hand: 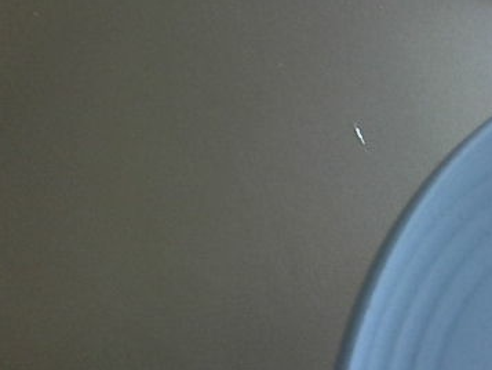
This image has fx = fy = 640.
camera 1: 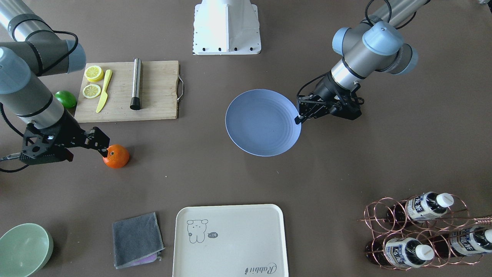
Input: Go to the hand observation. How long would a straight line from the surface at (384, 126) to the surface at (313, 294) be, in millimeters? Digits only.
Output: 90
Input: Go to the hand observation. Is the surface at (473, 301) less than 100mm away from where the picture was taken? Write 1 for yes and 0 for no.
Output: 0
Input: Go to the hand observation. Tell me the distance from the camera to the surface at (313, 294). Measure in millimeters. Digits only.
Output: 287
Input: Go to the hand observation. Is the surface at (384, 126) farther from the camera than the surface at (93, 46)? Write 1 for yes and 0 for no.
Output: 1
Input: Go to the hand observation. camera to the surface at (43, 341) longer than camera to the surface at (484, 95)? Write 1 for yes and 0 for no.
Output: 0
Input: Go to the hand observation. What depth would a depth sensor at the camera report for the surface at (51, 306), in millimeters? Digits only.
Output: 238
